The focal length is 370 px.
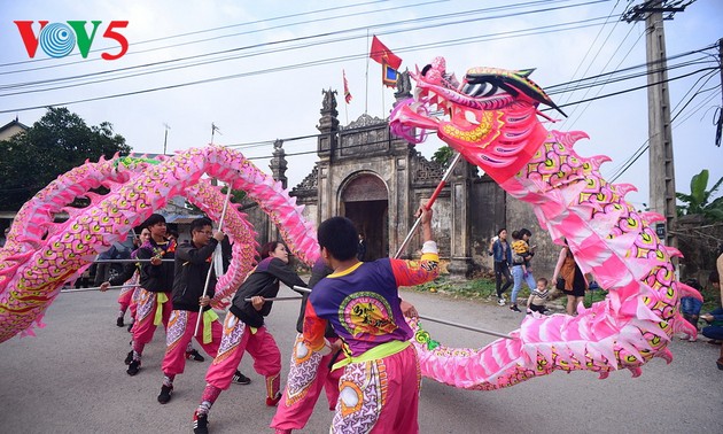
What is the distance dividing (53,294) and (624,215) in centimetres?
408

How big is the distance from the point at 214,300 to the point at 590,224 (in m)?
3.58

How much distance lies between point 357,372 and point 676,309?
5.48ft

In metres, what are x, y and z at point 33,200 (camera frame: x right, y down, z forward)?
(-4.18, -0.21, 4.71)

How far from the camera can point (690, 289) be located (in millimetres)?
2186

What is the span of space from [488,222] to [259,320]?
8.84 metres

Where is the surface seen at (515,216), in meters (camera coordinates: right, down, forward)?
(4.29, -0.02, 10.27)

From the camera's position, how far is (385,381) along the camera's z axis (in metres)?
1.75

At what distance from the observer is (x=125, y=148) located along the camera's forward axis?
15891 millimetres

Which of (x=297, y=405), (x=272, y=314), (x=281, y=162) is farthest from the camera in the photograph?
(x=281, y=162)

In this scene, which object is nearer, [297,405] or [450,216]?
[297,405]

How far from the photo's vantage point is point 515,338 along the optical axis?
2412mm

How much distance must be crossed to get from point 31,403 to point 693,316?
26.2 ft

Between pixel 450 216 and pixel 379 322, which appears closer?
pixel 379 322

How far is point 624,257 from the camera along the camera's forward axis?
1.99 meters

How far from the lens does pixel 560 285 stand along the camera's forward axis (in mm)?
5832

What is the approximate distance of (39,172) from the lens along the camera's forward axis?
14.1 meters

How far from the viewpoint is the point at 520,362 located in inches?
91.6

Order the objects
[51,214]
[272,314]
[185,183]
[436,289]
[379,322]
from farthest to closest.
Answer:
1. [436,289]
2. [272,314]
3. [51,214]
4. [185,183]
5. [379,322]

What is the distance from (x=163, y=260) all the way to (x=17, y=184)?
48.3ft

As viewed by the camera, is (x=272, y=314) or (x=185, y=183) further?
(x=272, y=314)

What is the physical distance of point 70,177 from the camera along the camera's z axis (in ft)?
16.0

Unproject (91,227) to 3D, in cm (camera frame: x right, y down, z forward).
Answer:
(-205, 8, 281)
